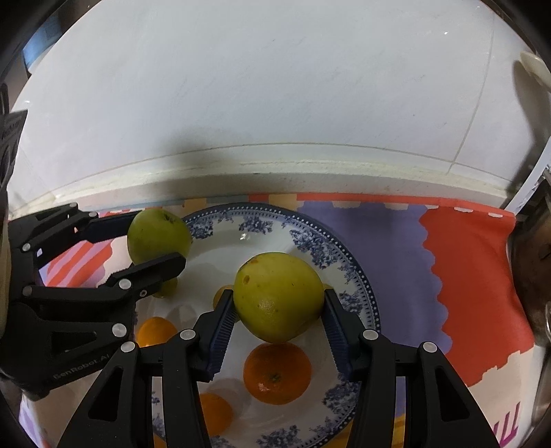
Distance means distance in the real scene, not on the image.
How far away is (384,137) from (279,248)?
0.435 feet

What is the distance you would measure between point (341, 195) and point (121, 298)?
18.6 cm

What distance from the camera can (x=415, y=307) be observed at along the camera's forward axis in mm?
143

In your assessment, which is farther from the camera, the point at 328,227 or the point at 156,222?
the point at 328,227

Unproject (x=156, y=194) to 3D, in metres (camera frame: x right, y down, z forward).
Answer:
(-0.133, -0.046, 0.200)

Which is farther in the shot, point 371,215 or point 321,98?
point 371,215

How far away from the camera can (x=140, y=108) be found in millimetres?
129

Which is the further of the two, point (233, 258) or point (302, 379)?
point (233, 258)

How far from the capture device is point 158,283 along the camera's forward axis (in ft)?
0.35

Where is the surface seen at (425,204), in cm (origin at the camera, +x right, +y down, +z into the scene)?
(15.2, -3.4, 17.9)

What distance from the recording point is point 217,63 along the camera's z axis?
0.11 meters

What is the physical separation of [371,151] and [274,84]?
0.329 feet

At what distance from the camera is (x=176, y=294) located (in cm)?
16.1

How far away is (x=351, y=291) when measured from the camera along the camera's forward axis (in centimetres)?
14.6

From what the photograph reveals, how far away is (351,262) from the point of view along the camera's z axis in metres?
0.16

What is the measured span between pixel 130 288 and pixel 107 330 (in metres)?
0.03

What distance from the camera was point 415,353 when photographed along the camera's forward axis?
0.07m

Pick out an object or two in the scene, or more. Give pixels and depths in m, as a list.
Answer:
- plate (358, 272): 0.151 m
- pale tiled wall (276, 86): 0.125 m
- yellow-green apple (278, 296): 0.095 m
